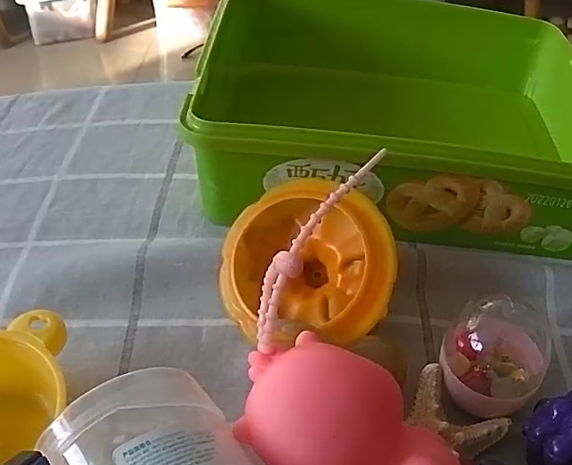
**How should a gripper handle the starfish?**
Gently, without squeezing or bending its arms.

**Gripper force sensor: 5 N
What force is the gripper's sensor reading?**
5 N

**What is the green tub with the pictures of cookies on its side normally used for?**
It is normally used for holding and storing cookies or biscuits.

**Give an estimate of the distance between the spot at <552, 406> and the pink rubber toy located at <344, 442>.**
The distance is about 3.8 in.

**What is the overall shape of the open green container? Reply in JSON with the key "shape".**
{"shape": "rectangular box"}

